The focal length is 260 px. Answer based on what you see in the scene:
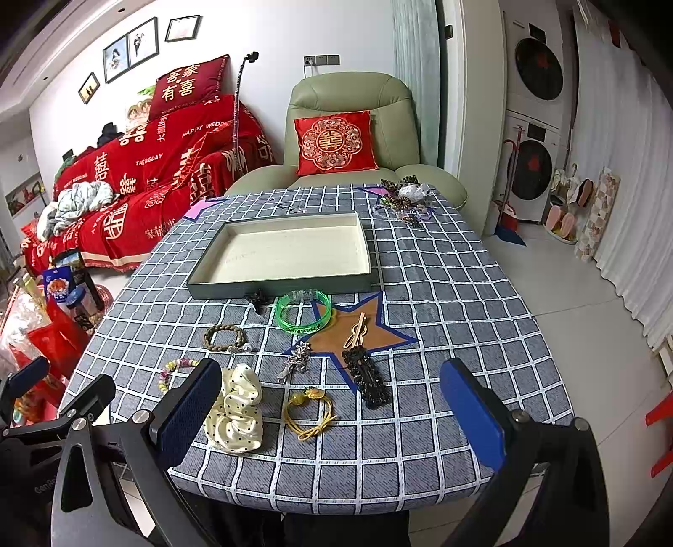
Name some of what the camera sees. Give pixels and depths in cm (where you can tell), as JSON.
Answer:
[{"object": "green bangle", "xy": [304, 314]}, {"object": "yellow hair tie", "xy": [309, 410]}, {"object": "brown braided bracelet", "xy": [225, 339]}, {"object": "silver charm", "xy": [297, 361], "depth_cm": 29.5}, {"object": "gold clip", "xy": [356, 335], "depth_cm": 32.2}, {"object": "black hair clip", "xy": [366, 377], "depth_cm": 27.3}]

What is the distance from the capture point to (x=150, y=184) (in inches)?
59.16

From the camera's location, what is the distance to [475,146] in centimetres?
108.8

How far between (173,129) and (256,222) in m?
1.654

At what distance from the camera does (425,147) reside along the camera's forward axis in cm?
128.5

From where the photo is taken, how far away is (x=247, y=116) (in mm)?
1493

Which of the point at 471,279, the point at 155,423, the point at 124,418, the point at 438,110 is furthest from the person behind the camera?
the point at 438,110

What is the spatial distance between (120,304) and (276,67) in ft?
6.316

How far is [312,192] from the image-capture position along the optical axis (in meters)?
0.710

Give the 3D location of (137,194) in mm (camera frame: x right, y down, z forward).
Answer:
(-1488, -723, 1497)

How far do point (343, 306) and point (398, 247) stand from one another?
7.11 inches

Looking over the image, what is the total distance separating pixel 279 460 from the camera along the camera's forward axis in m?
0.209

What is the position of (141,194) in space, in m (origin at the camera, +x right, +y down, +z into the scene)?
(-1.233, -0.614, 1.289)

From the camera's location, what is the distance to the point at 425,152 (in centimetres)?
129.7

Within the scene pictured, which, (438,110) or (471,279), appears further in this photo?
(438,110)

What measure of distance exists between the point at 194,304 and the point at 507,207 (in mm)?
1836

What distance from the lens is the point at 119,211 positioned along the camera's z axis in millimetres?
1194

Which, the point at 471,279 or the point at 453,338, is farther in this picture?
the point at 471,279
